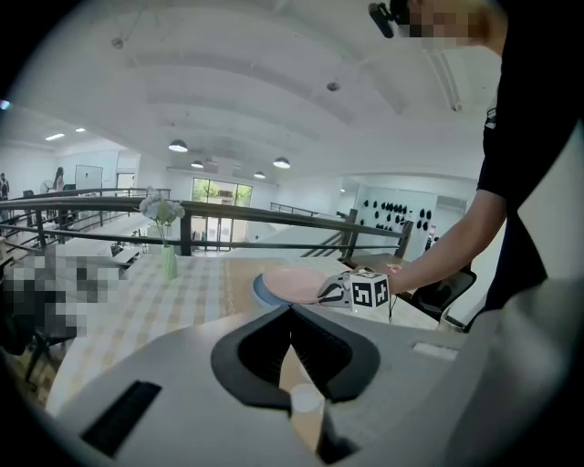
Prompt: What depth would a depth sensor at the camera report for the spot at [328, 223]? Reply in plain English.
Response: 1.05 m, roughly.

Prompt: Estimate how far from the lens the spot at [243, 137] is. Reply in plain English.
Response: Somewhere near 3.65 m.

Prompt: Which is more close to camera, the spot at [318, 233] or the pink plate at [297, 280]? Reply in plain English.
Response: The pink plate at [297, 280] is closer.

